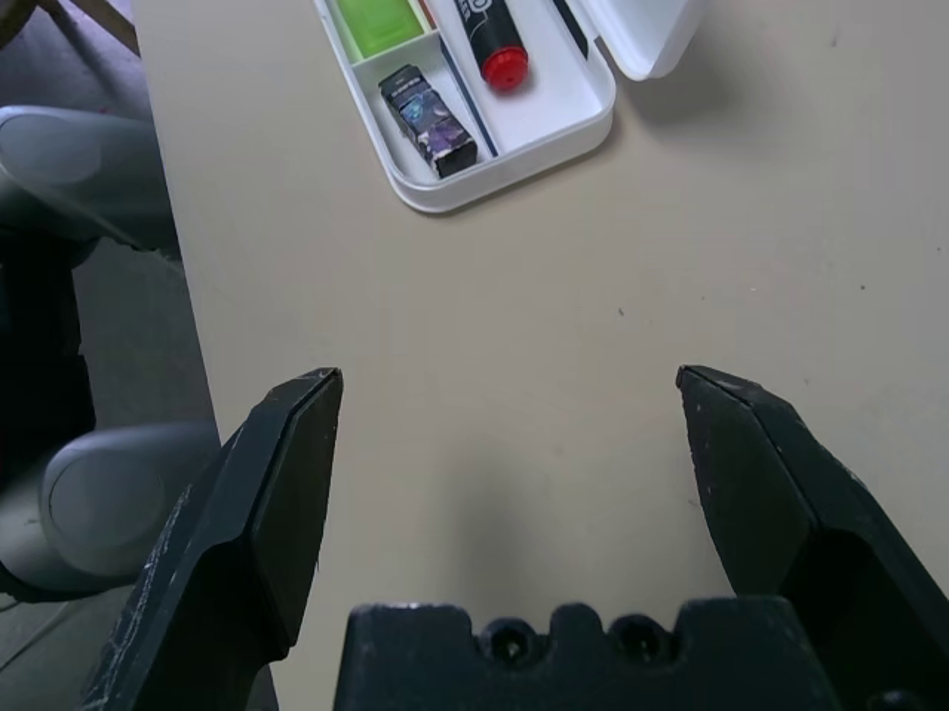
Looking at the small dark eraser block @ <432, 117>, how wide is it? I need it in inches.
0.7 in

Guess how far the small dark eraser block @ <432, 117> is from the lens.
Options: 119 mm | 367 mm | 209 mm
209 mm

